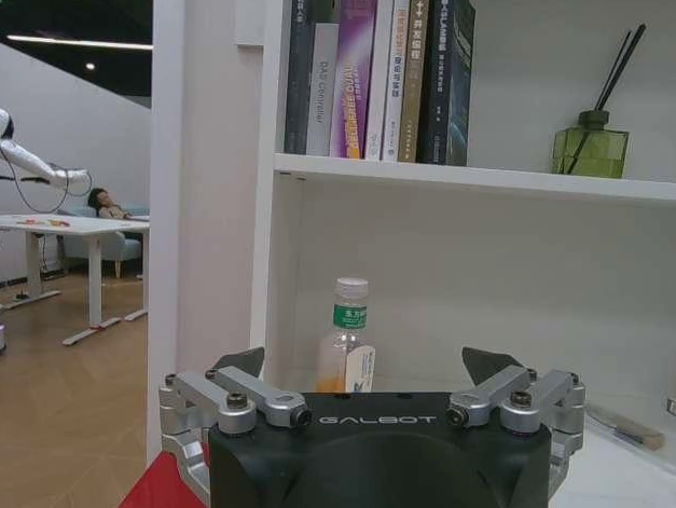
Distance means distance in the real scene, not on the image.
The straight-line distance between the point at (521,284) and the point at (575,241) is 4in.
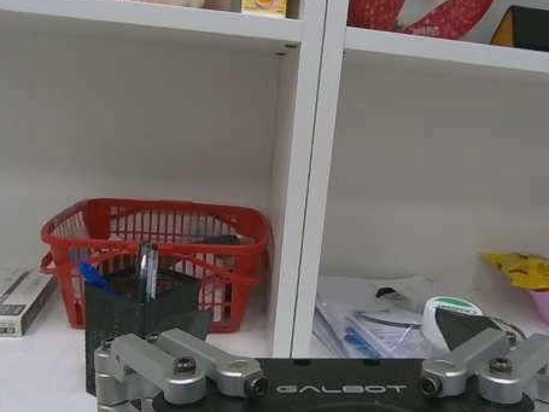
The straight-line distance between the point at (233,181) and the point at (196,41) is 9in.
